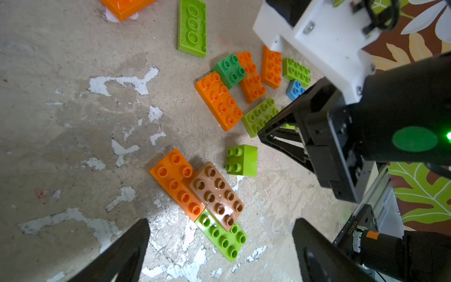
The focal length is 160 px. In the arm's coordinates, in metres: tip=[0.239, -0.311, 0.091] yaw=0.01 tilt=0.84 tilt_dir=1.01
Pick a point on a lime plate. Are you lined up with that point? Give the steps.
Lime plate: pixel (223, 238)
Going straight down, the gripper lands at: (186, 207)
Error right in the picture ≈ 0.041 m
Error up in the picture ≈ -0.032 m
Picture right, in the arm's axes = (cos(yaw), sin(yaw)) = (cos(0.01), sin(0.01)) = (1.000, 0.010)
Picture up, in the arm's axes = (-sin(yaw), cos(yaw)) = (-0.010, 1.000)
Move = error right × picture right + error up × picture up = 0.041 × (1.000, 0.010) + (-0.032) × (-0.010, 1.000) = (0.041, -0.032) m
New position = tip + move = (0.239, -0.311) + (0.041, -0.032) = (0.280, -0.343) m
Distance to move = √(0.041² + (-0.032)²) = 0.052 m
Lined up (within 0.02 m)? 0.052 ≥ 0.02, so no
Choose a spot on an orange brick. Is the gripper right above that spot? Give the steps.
Orange brick: pixel (175, 180)
Going straight down, the gripper lands at: (186, 207)
Error right in the picture ≈ -0.014 m
Error up in the picture ≈ 0.025 m
Picture right, in the arm's axes = (cos(yaw), sin(yaw)) = (cos(0.01), sin(0.01)) = (1.000, 0.010)
Picture up, in the arm's axes = (-sin(yaw), cos(yaw)) = (-0.010, 1.000)
Move = error right × picture right + error up × picture up = -0.014 × (1.000, 0.010) + 0.025 × (-0.010, 1.000) = (-0.014, 0.025) m
New position = tip + move = (0.239, -0.311) + (-0.014, 0.025) = (0.225, -0.286) m
Distance to move = √((-0.014)² + 0.025²) = 0.029 m
Lined up (within 0.02 m)? 0.029 ≥ 0.02, so no
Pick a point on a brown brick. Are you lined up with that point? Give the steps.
Brown brick: pixel (216, 195)
Going straight down, the gripper lands at: (186, 207)
Error right in the picture ≈ 0.027 m
Error up in the picture ≈ 0.010 m
Picture right, in the arm's axes = (cos(yaw), sin(yaw)) = (cos(0.01), sin(0.01)) = (1.000, 0.010)
Picture up, in the arm's axes = (-sin(yaw), cos(yaw)) = (-0.010, 1.000)
Move = error right × picture right + error up × picture up = 0.027 × (1.000, 0.010) + 0.010 × (-0.010, 1.000) = (0.027, 0.010) m
New position = tip + move = (0.239, -0.311) + (0.027, 0.010) = (0.266, -0.301) m
Distance to move = √(0.027² + 0.010²) = 0.029 m
Lined up (within 0.02 m)? 0.029 ≥ 0.02, so no
